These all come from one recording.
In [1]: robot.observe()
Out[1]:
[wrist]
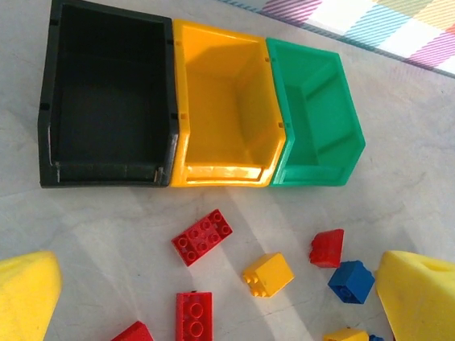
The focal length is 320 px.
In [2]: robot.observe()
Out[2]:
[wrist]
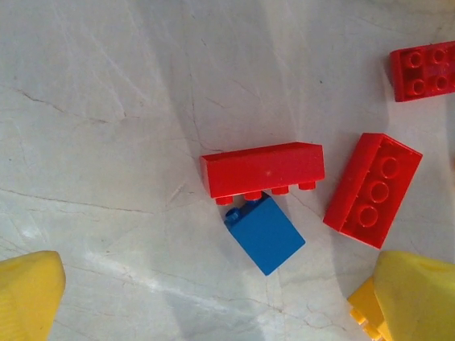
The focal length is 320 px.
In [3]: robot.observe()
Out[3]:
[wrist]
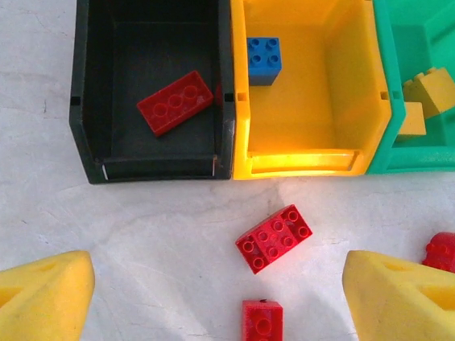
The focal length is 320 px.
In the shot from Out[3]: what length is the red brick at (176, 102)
6.5 cm.
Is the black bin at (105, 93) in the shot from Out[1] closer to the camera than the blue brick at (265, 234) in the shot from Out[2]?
No.
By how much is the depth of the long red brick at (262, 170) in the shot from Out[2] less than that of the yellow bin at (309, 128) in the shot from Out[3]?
15.2 cm.
